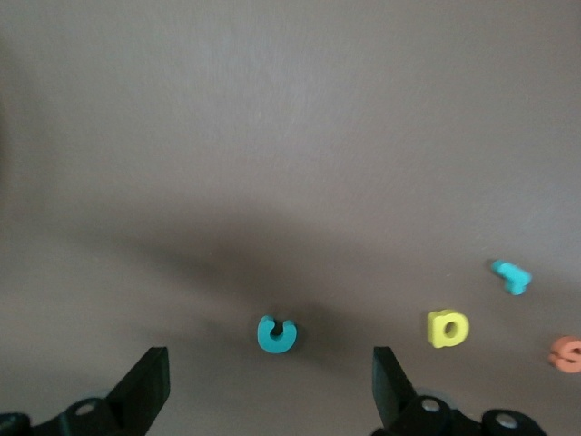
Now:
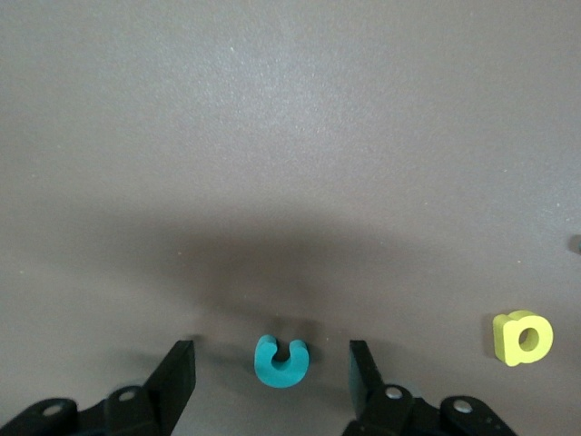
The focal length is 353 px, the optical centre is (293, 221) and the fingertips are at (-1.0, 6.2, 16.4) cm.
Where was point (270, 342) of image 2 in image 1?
[270, 320]
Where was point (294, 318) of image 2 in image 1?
[288, 303]
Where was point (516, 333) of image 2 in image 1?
[442, 325]
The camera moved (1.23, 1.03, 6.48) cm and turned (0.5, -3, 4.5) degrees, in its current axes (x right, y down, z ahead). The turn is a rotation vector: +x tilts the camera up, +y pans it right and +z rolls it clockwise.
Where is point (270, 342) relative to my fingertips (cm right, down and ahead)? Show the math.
In image 1: (270, 320)
Lens distortion: small
With the camera's turn undone = (270, 320) rotated by (-0.5, 3, -4.5) degrees = (296, 324)
Shift in x = 296 − 270 = 26 px
Pixels from centre = 296 − 293 = 3 px
Depth = (focal length × move right − pixels from centre × move ahead) ÷ shift = (353 × 1.23 − 3 × 6.48) ÷ 26 = (434.19 − 19.44) ÷ 26 = 414.75 ÷ 26 = 16.0 cm
Right of the camera = (x − centre x) × depth ÷ focal length = (270 − 293) × 16.0 ÷ 353 = -1.0 cm
Down from the camera = (y − centre y) × depth ÷ focal length = (342 − 221) × 16.0 ÷ 353 = 5.5 cm
From the fingertips = (right, down, depth) − fingertips = (-1.0, 5.5, 16.0) − (-1.0, 6.2, 16.4) = (0.0, -0.7, -0.4) cm
Between the fingers? yes
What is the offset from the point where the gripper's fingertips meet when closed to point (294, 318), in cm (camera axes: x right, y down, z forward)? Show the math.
In image 1: (288, 303)
Lens distortion: small
With the camera's turn undone = (288, 303) rotated by (-0.5, 3, -4.5) degrees = (313, 306)
Shift in x = 313 − 294 = 19 px
Pixels from centre = 313 − 293 = 20 px
Depth = (focal length × move right − pixels from centre × move ahead) ÷ shift = (353 × 1.23 − 20 × 6.48) ÷ 19 = (434.19 − 129.6) ÷ 19 = 304.59 ÷ 19 = 16.0 cm
Right of the camera = (x − centre x) × depth ÷ focal length = (294 − 293) × 16.0 ÷ 353 = 0.0 cm
Down from the camera = (y − centre y) × depth ÷ focal length = (318 − 221) × 16.0 ÷ 353 = 4.4 cm
From the fingertips = (right, down, depth) − fingertips = (0.0, 4.4, 16.0) − (-1.0, 6.2, 16.4) = (1.0, -1.8, -0.4) cm
Between the fingers? no
